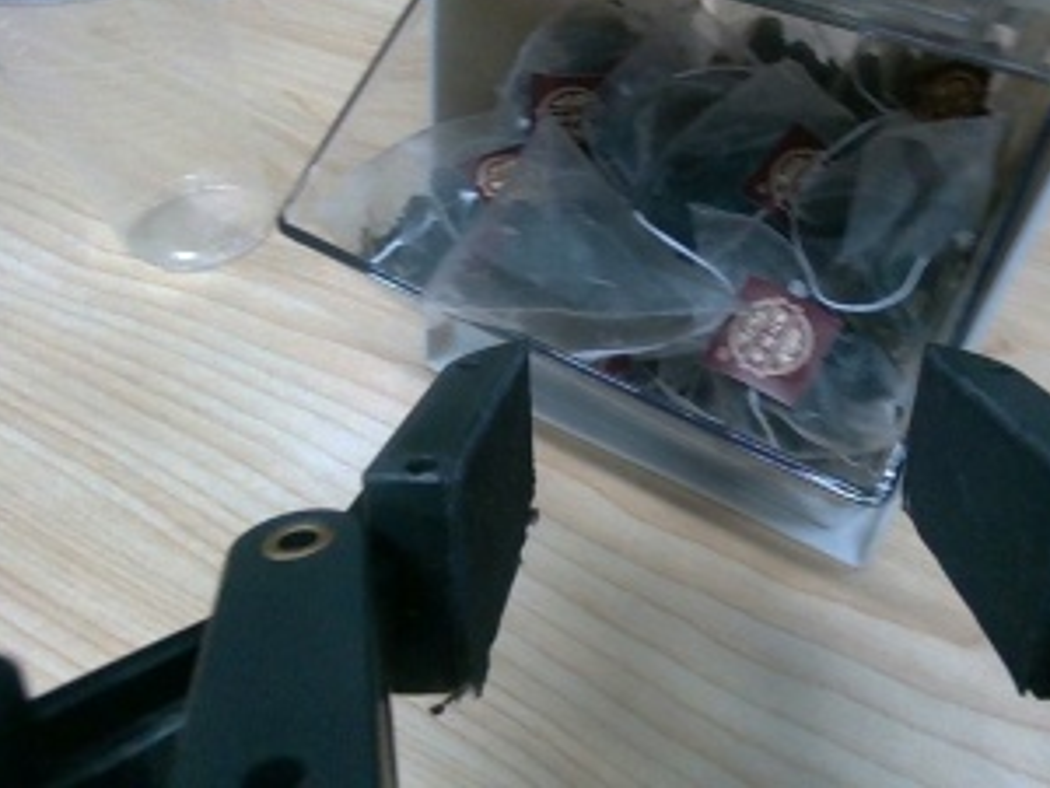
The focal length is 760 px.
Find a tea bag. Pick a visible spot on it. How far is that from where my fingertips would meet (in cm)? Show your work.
Where the fingertips would meet: pixel (705, 425), depth ≈ 11.2 cm
Tea bag: pixel (561, 271), depth ≈ 14.6 cm
Ahead = object depth − fingertip depth = 14.6 − 11.2 = 3.4 cm
Right of the fingertips ≈ -2.5 cm
Down from the fingertips ≈ -2.7 cm
Straight-line distance = √(ahead² + right² + down²) = √(3.4² + (-2.5)² + (-2.7)²) = 5.0 cm
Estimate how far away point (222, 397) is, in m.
0.218
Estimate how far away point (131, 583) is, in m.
0.180
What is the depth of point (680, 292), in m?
0.146
